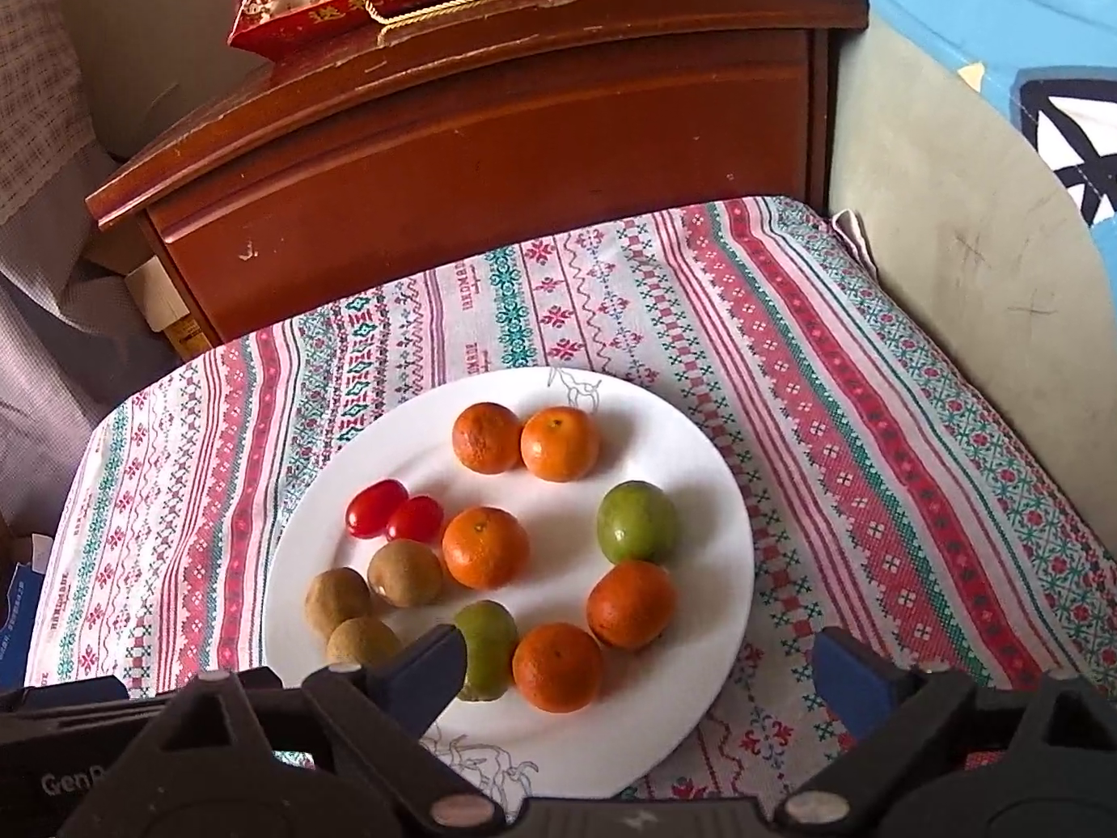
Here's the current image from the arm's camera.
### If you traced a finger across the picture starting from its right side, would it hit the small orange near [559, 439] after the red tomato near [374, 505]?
no

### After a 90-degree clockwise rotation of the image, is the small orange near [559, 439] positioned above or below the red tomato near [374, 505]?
below

